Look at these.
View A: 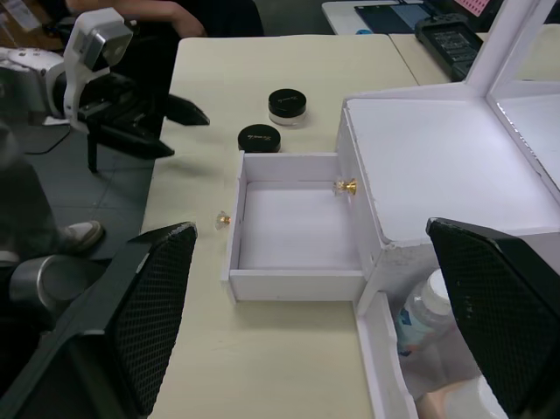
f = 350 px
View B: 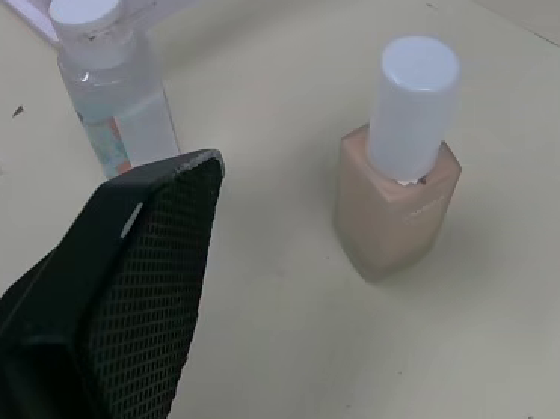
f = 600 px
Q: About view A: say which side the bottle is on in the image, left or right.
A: right
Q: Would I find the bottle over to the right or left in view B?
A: left
